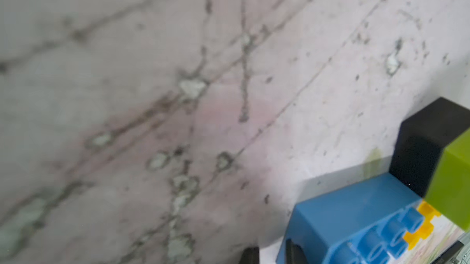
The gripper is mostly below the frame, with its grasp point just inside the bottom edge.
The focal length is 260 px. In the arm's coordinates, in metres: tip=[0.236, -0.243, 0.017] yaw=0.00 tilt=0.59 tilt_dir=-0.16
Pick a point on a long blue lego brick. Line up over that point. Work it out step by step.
Long blue lego brick: at (349, 226)
Going straight down, the gripper lands at: (264, 250)
Gap right in the picture ≈ 0.025 m
Gap up in the picture ≈ 0.014 m
Picture right, in the arm's axes = (cos(yaw), sin(yaw)) = (cos(0.00), sin(0.00)) = (1.000, 0.000)
Picture up, in the arm's axes = (-sin(yaw), cos(yaw)) = (0.000, 1.000)
Move = gap right × picture right + gap up × picture up = 0.025 × (1.000, 0.000) + 0.014 × (0.000, 1.000) = (0.025, 0.014) m
Goal = tip + move = (0.236, -0.243) + (0.025, 0.014) = (0.261, -0.229) m
Distance to move = √(0.025² + 0.014²) = 0.029 m
Already lined up (within 0.02 m)? 0.029 ≥ 0.02, so no
